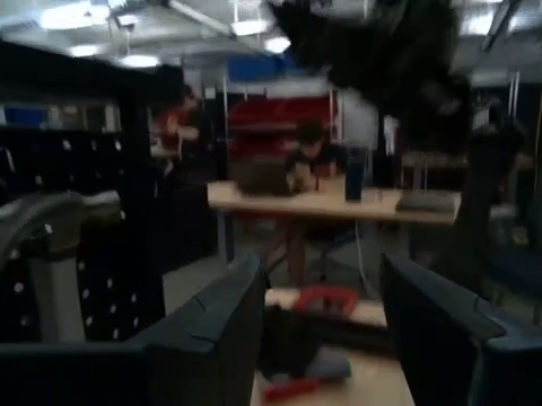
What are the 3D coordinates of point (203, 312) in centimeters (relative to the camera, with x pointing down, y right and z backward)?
(2.1, -1.3, -6.9)

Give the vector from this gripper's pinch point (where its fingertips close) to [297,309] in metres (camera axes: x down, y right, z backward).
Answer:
(0.188, 0.035, -0.602)

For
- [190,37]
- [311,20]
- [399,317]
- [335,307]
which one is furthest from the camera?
[190,37]

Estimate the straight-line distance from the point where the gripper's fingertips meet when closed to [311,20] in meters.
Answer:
0.254

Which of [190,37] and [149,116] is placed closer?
[149,116]

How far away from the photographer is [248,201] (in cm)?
221.5

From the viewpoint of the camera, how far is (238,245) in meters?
3.391

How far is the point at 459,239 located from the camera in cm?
55.1

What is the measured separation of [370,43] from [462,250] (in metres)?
0.380

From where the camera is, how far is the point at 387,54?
302 mm

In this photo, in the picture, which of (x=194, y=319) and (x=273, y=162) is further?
(x=273, y=162)

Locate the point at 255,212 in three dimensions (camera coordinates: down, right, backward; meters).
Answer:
(0.054, -0.084, -2.067)

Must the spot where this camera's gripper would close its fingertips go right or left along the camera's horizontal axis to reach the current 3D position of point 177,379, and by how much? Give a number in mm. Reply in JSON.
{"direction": "left", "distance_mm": 28}

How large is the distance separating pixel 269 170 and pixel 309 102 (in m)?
1.504

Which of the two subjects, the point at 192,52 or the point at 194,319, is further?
the point at 192,52

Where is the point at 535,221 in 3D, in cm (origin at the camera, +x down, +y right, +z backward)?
(9.9, 140.5, -184.0)

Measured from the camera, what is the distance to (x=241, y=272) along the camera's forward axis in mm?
90

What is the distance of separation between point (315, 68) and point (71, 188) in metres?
0.274

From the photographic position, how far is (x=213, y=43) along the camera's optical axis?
4626mm

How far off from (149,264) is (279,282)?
2.640m

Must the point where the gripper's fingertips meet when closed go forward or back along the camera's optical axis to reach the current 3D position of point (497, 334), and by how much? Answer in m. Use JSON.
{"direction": "back", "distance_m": 0.050}

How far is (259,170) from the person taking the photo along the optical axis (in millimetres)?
2353

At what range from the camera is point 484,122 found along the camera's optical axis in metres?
0.520

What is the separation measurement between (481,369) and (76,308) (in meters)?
0.308

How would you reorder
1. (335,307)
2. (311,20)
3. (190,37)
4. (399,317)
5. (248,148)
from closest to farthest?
(399,317), (311,20), (335,307), (248,148), (190,37)

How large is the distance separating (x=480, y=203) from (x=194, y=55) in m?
4.706

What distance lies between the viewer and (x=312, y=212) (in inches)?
75.60
